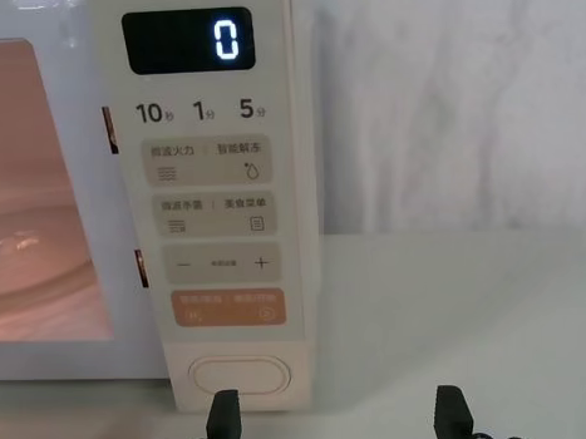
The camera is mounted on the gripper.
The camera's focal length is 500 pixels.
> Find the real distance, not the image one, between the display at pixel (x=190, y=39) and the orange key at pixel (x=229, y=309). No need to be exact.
131 millimetres
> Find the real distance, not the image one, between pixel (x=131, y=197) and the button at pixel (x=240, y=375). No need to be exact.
116 millimetres
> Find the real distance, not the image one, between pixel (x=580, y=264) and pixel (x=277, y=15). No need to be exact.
384 millimetres
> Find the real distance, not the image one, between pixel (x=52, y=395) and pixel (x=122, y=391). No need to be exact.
47 millimetres
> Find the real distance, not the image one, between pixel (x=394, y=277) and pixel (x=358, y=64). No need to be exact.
234 millimetres
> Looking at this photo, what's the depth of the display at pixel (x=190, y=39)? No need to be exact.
204 millimetres
